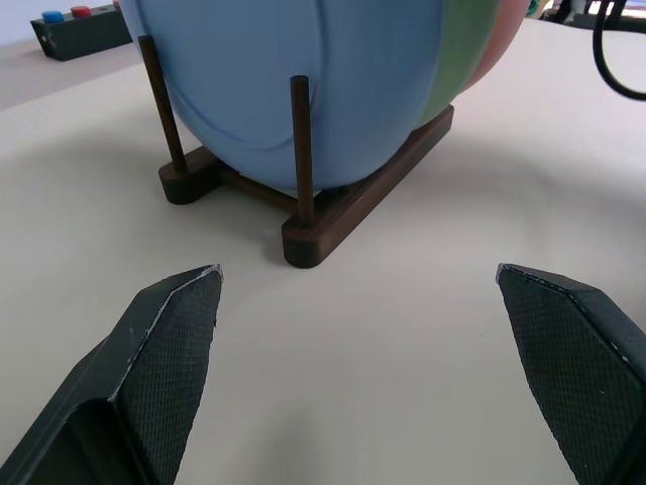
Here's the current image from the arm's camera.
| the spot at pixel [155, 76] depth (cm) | 22.0 |
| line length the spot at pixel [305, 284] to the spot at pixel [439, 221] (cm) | 9.7 |
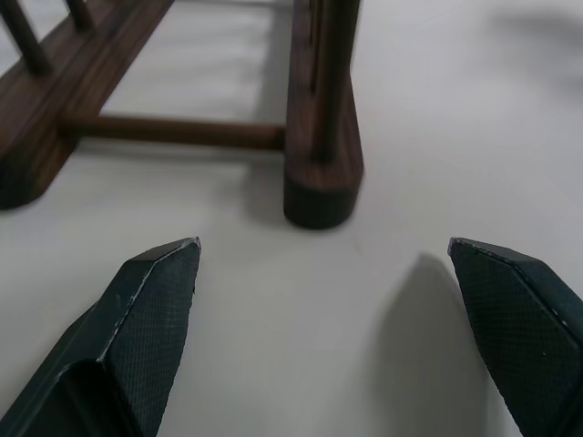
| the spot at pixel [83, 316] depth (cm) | 8.1 |
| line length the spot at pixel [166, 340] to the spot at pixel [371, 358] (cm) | 5.0 |
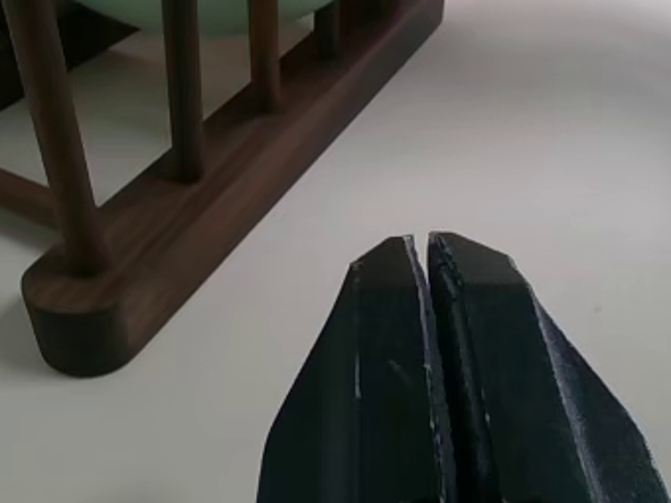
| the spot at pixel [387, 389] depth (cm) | 6.9 |
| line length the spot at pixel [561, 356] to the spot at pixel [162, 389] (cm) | 11.6 |
